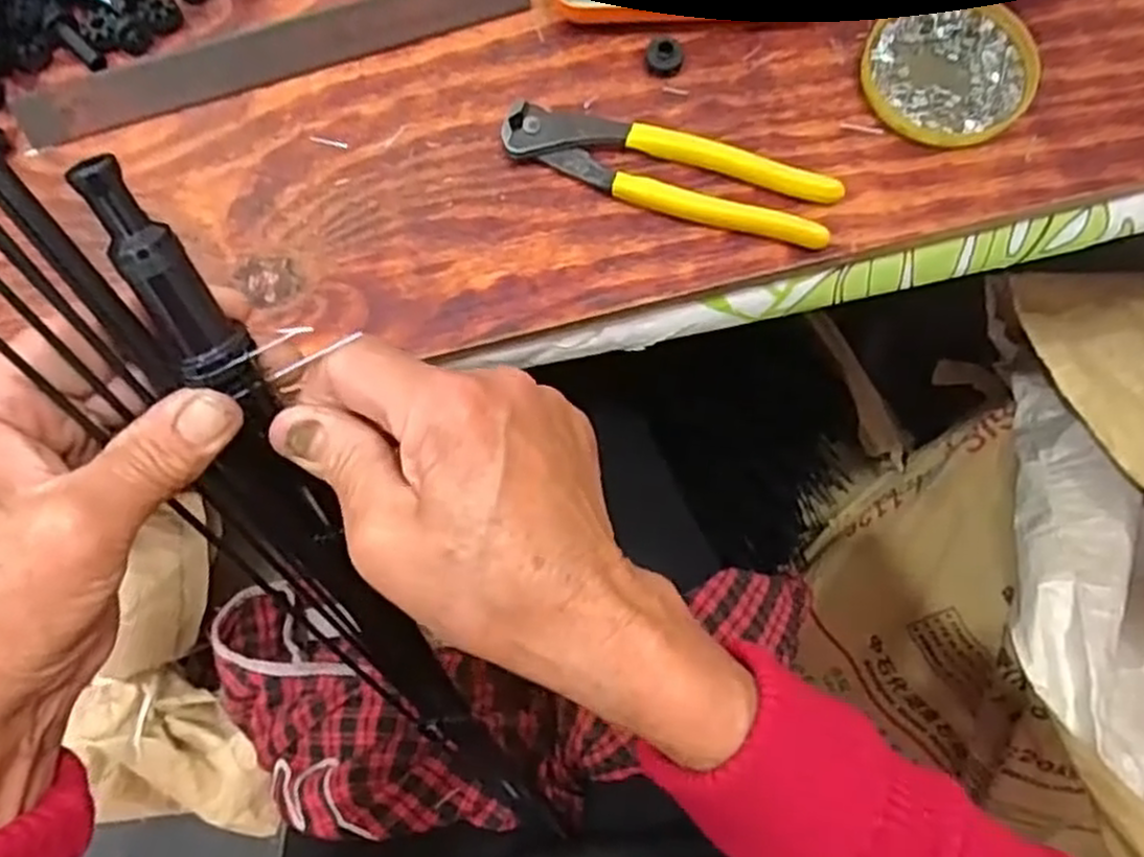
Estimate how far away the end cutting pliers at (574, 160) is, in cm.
39.8
